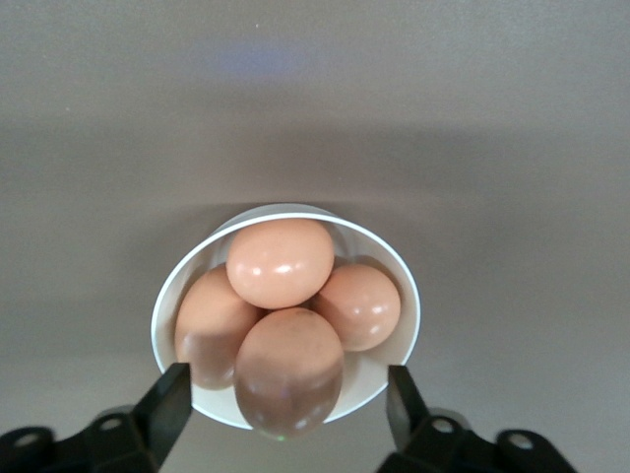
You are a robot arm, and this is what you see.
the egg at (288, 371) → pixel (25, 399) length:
17.6 cm
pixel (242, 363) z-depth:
15.3 cm
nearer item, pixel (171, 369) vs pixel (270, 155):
pixel (171, 369)
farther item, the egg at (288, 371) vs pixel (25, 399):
pixel (25, 399)
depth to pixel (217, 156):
17.8 cm
